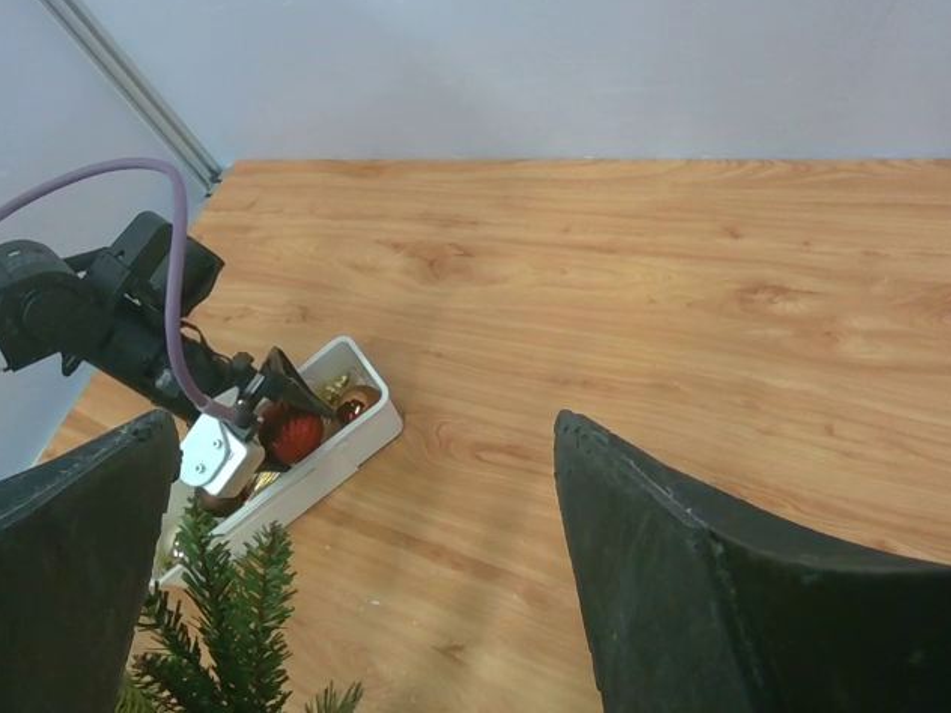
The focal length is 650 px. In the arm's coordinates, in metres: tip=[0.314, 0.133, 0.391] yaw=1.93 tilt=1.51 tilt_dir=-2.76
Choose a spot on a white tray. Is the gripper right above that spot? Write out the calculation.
White tray: at (361, 438)
Spot straight below the gripper: (607, 682)
Offset right in the image: about -0.164 m
Offset up in the image: about 0.200 m
Image right, in the arm's axes = (cos(yaw), sin(yaw)) = (cos(1.93), sin(1.93)) = (-0.352, 0.936)
Image up, in the arm's axes = (-sin(yaw), cos(yaw)) = (-0.936, -0.352)
Move = offset right * image right + offset up * image up = -0.164 * (-0.352, 0.936) + 0.200 * (-0.936, -0.352) = (-0.129, -0.224) m
Goal = tip + move = (0.314, 0.133) + (-0.129, -0.224) = (0.185, -0.091) m
Distance to move = sqrt((-0.129)^2 + (-0.224)^2) = 0.258 m
Lined up (within 0.02 m)? 0.258 >= 0.02, so no
